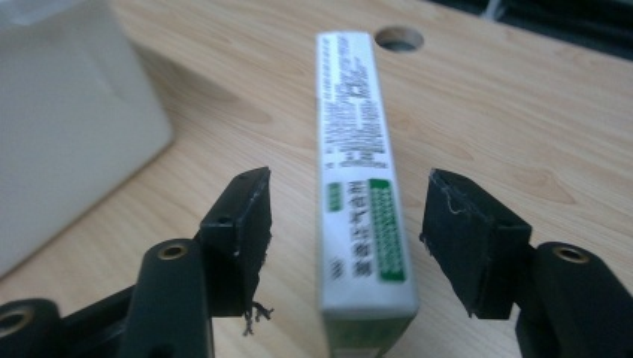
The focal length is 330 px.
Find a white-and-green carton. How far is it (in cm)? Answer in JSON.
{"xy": [370, 303], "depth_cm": 9.1}
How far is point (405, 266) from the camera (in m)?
0.097
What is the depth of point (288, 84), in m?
0.291
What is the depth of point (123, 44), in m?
0.184
